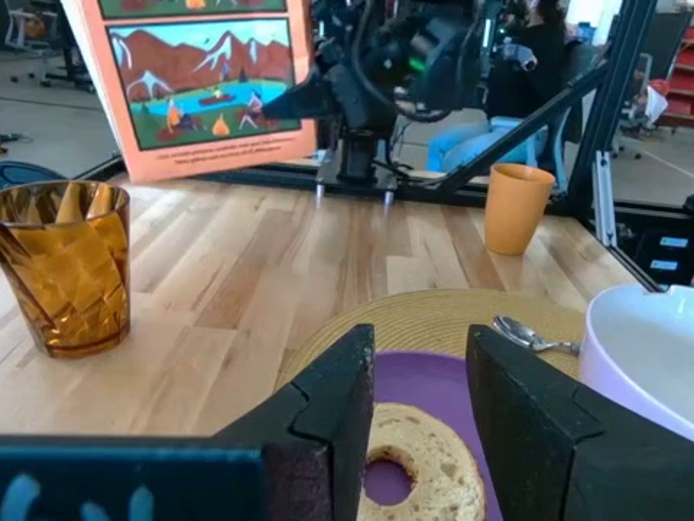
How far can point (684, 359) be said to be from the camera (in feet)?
1.093

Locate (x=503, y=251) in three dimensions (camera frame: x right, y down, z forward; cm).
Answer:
(20.3, -1.2, 59.1)

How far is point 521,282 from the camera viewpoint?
1.729 ft

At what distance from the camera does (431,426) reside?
11.12 inches

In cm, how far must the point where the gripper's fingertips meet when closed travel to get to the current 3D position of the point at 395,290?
38.3

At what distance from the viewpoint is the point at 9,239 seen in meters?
0.314

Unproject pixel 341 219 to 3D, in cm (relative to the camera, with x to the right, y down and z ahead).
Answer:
(-0.6, -5.7, 65.3)

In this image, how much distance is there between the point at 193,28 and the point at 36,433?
0.372 m

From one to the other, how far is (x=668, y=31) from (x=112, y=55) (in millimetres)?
5151

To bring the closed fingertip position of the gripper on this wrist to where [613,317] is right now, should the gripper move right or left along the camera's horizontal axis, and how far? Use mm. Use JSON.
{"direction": "right", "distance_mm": 176}

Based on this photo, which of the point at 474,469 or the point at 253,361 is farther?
the point at 253,361

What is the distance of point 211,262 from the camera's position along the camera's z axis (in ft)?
1.693

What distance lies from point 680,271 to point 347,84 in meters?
0.676

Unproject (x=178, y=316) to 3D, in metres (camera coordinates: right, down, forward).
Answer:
(-0.147, 0.049, 0.423)

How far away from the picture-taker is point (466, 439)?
303 millimetres

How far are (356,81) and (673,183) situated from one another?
3.867 metres

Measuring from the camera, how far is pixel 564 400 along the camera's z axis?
0.067 metres

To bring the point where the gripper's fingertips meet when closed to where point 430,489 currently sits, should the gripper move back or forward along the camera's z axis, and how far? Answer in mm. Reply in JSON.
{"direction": "forward", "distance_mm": 138}

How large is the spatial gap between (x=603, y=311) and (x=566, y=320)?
5.61 inches

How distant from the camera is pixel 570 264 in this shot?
1.910 feet

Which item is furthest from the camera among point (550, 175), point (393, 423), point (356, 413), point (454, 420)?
point (550, 175)

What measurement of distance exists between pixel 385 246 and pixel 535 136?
1.151 ft

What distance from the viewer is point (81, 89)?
17.719 ft

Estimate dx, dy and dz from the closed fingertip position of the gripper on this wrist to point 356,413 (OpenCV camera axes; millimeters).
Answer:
(-17, 5, -32)

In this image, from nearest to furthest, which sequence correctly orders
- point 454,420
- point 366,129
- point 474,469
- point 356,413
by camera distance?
point 356,413
point 474,469
point 454,420
point 366,129

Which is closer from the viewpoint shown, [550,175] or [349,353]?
[349,353]

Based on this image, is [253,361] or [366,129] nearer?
[253,361]
